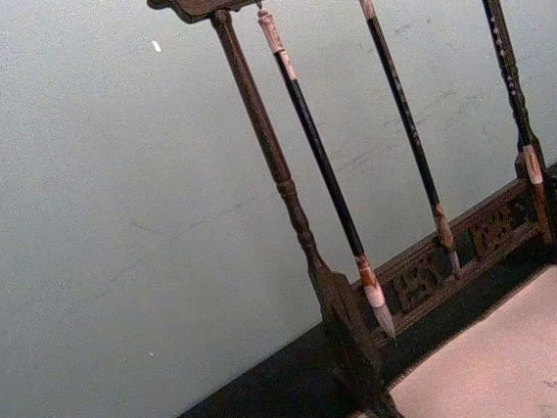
true distance the spot at (156, 262) to the spot at (253, 375) (cm) = 16.1
estimated 3D distance, the spot at (81, 303) to the spot at (279, 404) (cm) = 21.8
the spot at (448, 164) observed depth (cm) = 50.2
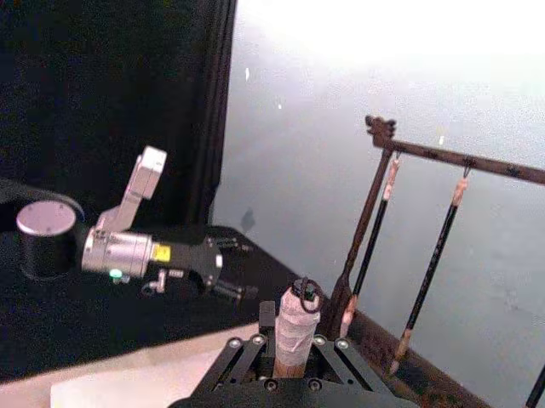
true distance the spot at (515, 197) to the spot at (461, 163) (cm) = 17.0
estimated 3D distance, the spot at (401, 375) to the spot at (256, 133) (cm) = 70.6
the spot at (515, 197) observed depth (cm) = 45.4
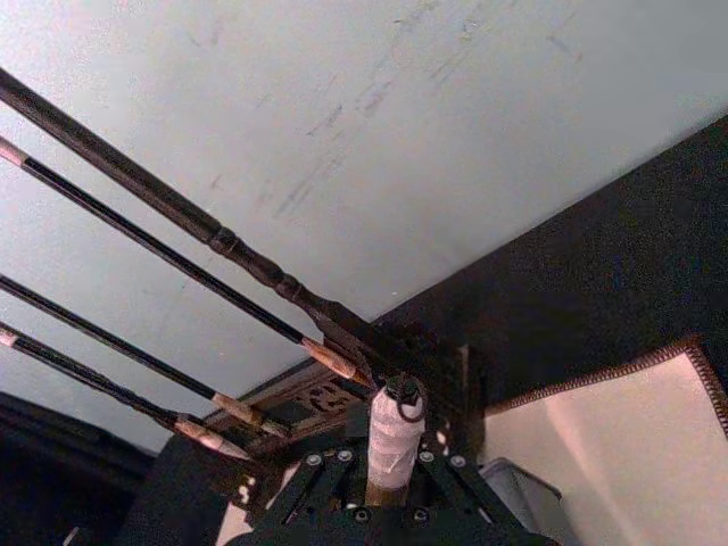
true distance the spot at (428, 253) to the spot at (200, 204) (cm) = 22.5
estimated 3D distance, the spot at (493, 324) to the spot at (604, 191) (cm) = 12.9
the spot at (294, 127) observed depth (cm) = 35.6
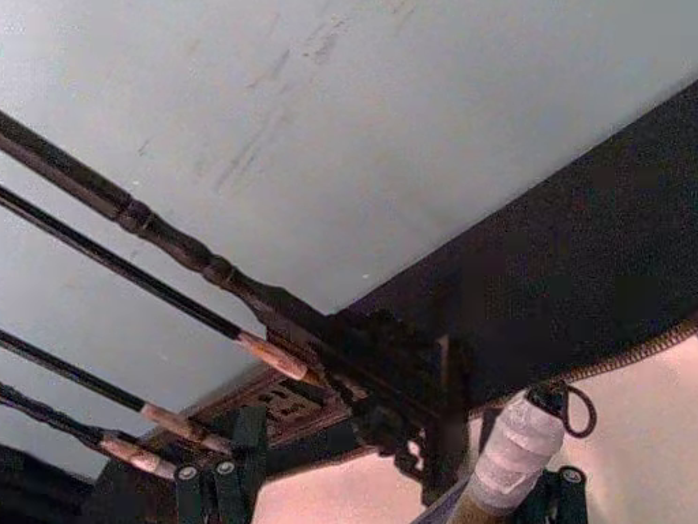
true distance the spot at (282, 348) to the spot at (473, 157) (cm) = 19.6
estimated 3D distance, the spot at (109, 81) to the spot at (526, 347) (cm) = 32.1
the spot at (109, 81) observed depth (cm) = 36.5
